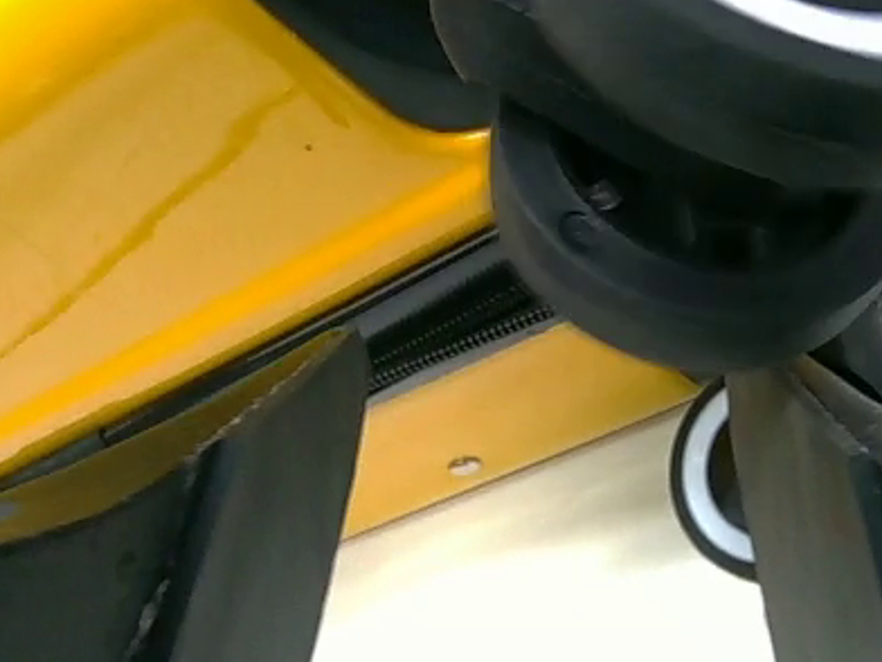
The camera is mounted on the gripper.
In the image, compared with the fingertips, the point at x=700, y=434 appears lower.
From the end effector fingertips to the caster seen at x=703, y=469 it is 0.098 metres.
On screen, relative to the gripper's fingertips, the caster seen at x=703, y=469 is lower.
